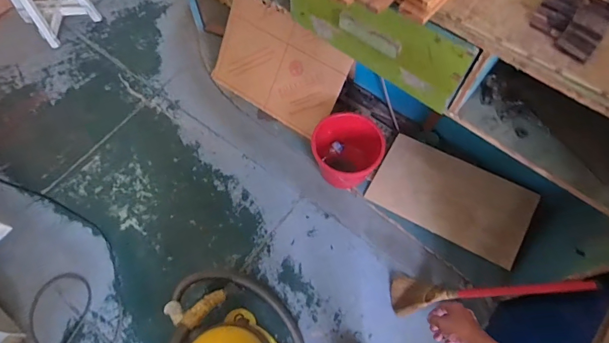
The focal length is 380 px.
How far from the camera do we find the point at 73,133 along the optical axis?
180.0 cm

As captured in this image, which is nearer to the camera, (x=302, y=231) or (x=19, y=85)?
(x=302, y=231)

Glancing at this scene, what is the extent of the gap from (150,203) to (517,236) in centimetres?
147.9

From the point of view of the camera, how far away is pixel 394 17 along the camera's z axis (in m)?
0.776

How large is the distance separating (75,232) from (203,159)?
23.29 inches

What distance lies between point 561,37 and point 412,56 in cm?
26.0

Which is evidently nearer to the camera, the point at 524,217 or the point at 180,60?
the point at 524,217

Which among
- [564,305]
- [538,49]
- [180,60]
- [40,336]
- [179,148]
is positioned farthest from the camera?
[180,60]

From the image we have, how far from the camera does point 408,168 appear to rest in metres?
1.603

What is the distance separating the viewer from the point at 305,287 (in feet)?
4.953

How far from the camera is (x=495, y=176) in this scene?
5.012 feet

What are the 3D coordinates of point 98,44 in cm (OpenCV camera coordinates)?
(-109.0, -67.3, 203.5)

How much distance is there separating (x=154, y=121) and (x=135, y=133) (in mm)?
100

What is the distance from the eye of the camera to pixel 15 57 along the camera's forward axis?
1.955 m

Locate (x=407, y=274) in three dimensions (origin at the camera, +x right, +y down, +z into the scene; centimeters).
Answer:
(40.1, 39.9, 149.4)

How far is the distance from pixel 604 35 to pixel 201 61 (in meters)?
1.696

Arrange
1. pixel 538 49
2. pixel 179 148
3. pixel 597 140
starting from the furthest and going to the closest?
1. pixel 179 148
2. pixel 597 140
3. pixel 538 49

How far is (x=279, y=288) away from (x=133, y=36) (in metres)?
1.519

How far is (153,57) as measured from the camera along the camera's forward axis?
198.9cm

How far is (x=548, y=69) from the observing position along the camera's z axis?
661 mm

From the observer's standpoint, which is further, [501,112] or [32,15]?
[32,15]

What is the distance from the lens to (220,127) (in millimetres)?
1807

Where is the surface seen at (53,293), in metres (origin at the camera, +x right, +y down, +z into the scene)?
(-0.967, 0.471, 1.483)
